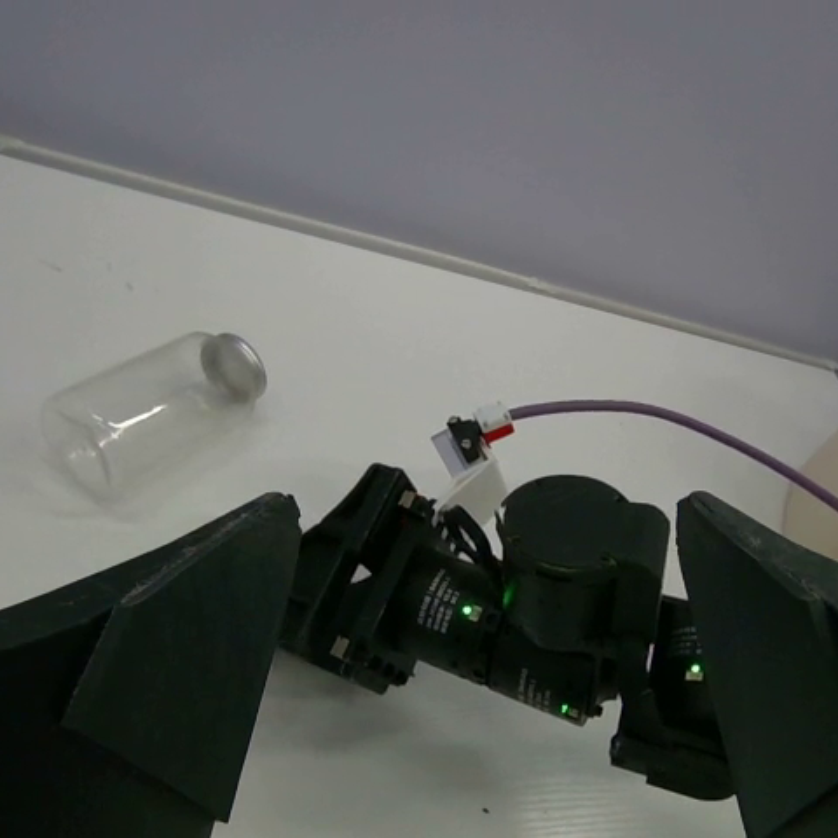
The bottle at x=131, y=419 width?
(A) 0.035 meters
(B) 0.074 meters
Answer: (B)
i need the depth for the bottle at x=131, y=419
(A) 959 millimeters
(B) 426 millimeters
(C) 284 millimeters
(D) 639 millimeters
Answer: (B)
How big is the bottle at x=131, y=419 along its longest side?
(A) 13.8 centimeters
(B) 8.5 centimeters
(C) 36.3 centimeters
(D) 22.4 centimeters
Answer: (A)
